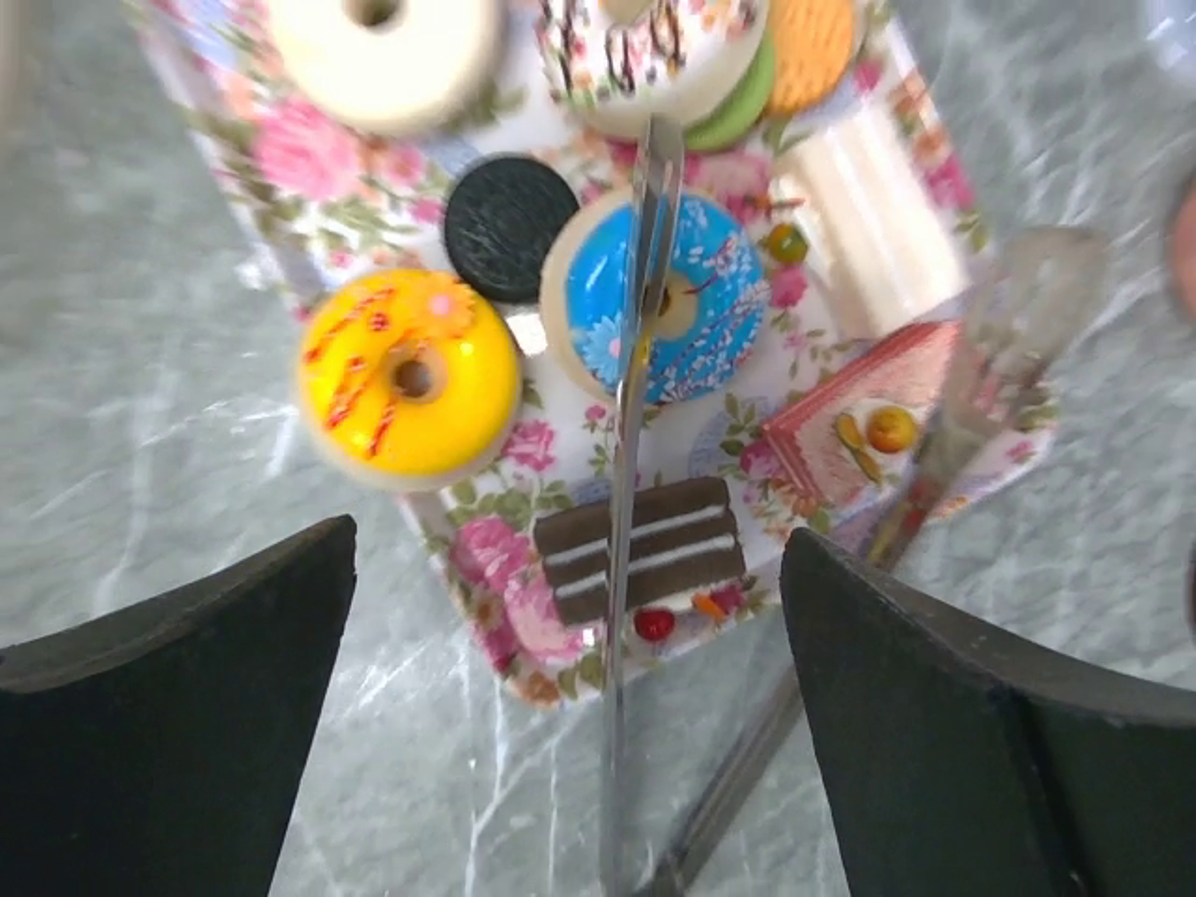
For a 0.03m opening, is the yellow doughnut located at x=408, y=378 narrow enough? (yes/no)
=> no
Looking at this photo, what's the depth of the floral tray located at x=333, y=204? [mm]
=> 242mm
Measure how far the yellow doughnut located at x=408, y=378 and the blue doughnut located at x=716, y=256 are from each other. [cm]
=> 10.3cm
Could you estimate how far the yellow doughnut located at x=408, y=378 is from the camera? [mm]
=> 234mm
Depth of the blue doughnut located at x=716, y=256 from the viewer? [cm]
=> 21.7cm
